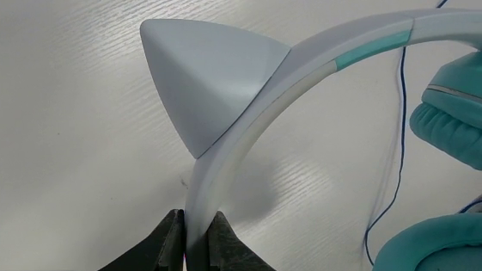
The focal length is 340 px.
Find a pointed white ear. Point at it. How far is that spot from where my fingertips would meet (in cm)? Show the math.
Where the fingertips would meet: pixel (196, 217), depth ≈ 14.9 cm
Pointed white ear: pixel (210, 68), depth ≈ 10.3 cm
Ahead = object depth - fingertip depth = 10.3 - 14.9 = -4.6 cm
Right of the fingertips ≈ 0.6 cm
Down from the fingertips ≈ -5.0 cm
Total distance = √(ahead² + right² + down²) = √((-4.6)² + 0.6² + (-5.0)²) = 6.8 cm
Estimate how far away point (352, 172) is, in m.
0.323
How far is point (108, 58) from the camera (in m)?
0.251
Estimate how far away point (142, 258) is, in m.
0.091
